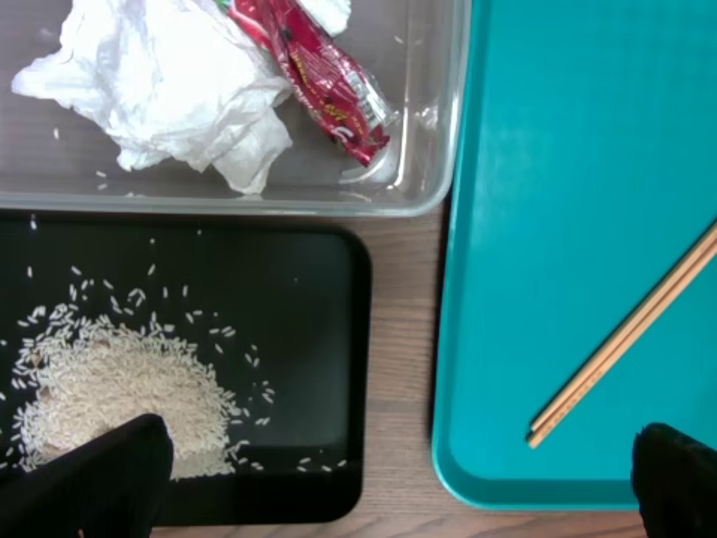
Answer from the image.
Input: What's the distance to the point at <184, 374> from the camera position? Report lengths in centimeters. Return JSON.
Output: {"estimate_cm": 32.6}
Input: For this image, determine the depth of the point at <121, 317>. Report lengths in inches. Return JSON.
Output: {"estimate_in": 12.6}
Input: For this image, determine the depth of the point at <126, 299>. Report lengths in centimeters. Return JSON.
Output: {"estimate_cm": 31.8}
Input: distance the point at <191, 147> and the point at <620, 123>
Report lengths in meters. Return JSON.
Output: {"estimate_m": 0.262}
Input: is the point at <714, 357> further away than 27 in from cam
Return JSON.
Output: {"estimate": false}
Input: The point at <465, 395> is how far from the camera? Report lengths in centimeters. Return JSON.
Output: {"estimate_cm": 33.3}
